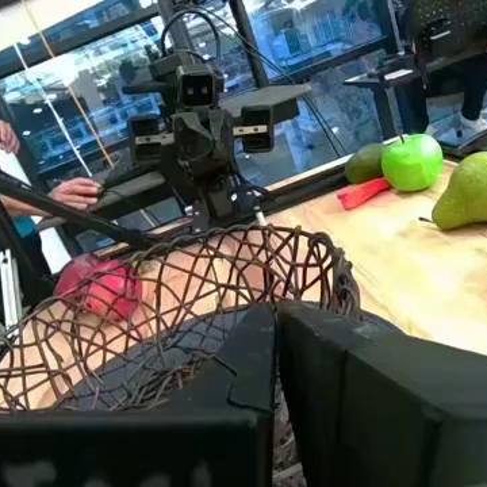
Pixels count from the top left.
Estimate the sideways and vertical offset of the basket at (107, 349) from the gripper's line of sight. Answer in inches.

Left 6.1 inches, down 9.1 inches.

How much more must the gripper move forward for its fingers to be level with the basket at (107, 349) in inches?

12.8 inches.

